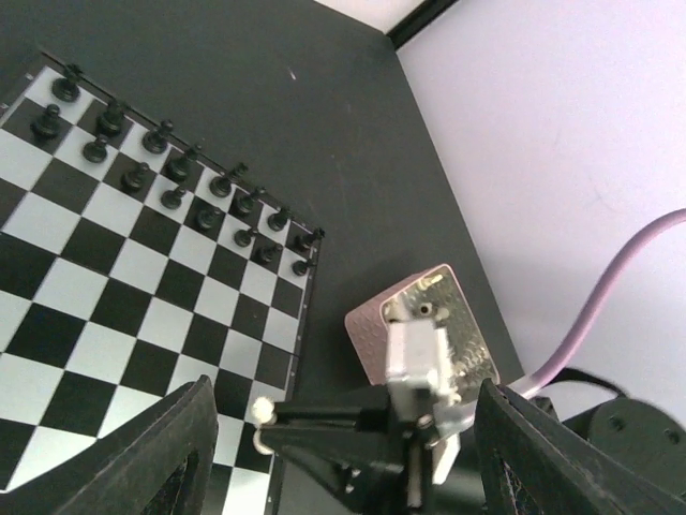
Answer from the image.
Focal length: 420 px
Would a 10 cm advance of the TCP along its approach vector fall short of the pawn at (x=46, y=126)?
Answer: yep
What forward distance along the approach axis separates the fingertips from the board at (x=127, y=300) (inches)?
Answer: 6.7 in
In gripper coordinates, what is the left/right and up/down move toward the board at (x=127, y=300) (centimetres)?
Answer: left: 15.1 cm / down: 7.6 cm
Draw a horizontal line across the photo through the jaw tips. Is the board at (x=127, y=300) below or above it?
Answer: above
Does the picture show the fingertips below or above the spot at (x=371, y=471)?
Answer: above
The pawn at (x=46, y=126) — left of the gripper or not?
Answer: yep
